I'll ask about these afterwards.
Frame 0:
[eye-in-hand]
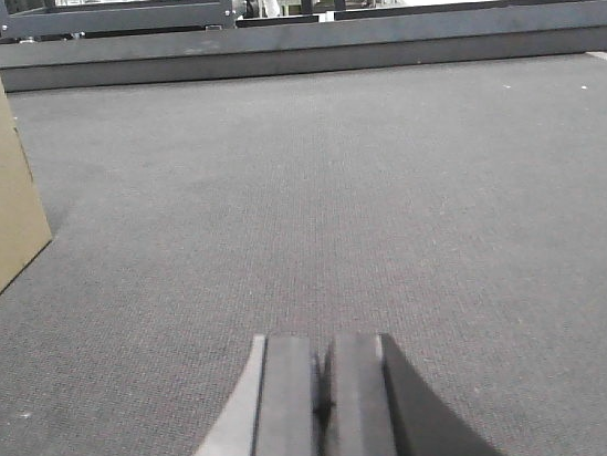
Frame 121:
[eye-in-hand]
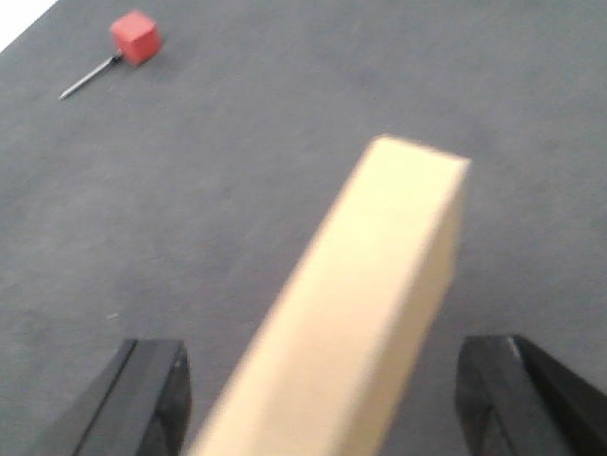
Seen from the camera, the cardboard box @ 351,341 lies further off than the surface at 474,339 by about 0.148 m.
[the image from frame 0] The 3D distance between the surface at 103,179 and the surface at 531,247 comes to 0.413 m.
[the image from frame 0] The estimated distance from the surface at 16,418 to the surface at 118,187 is 0.296 m.
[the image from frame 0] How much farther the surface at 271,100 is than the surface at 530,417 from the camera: 0.522 m.
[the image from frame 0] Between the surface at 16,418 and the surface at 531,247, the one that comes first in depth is the surface at 16,418.
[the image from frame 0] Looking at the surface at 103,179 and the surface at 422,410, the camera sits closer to the surface at 422,410.
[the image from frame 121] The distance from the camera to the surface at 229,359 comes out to 0.417 m.
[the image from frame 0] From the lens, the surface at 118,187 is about 0.548 m away.
